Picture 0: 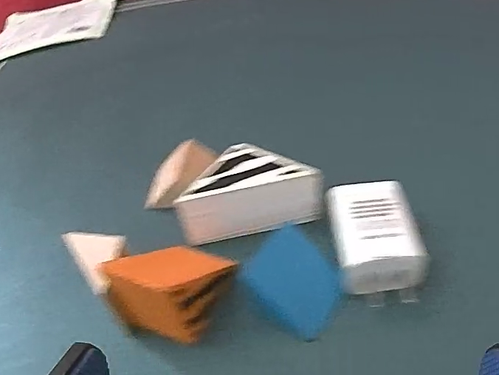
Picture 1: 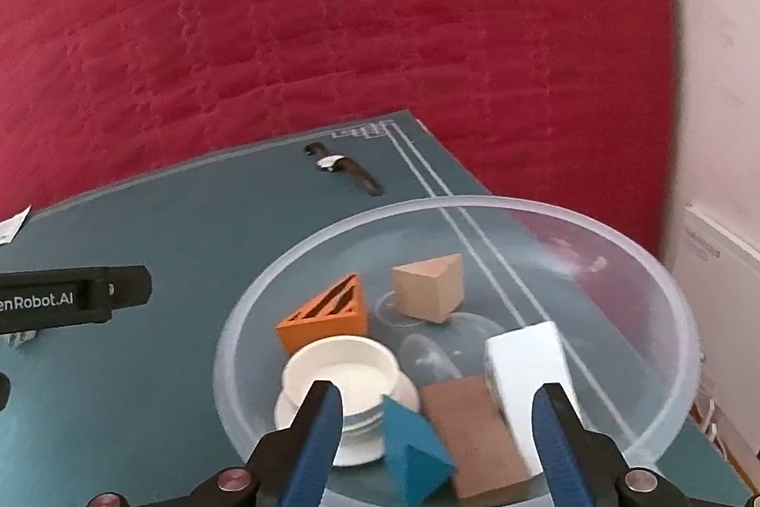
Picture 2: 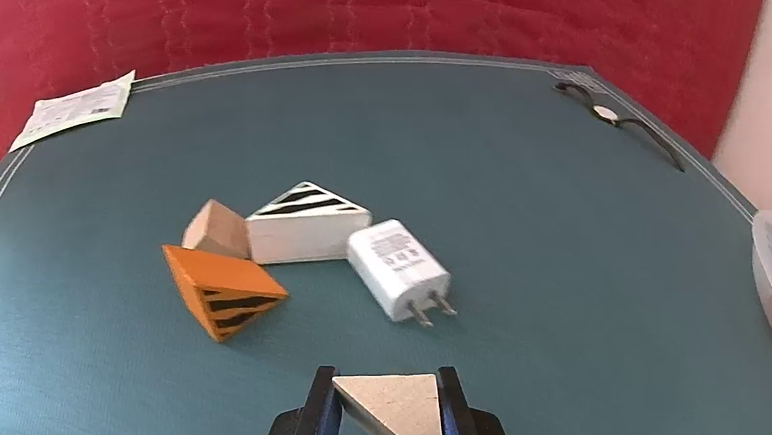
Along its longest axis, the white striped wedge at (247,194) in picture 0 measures 6.2 cm.
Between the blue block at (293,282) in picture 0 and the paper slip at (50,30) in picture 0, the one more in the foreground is the blue block.
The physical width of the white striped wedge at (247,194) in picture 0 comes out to 4.0 cm.
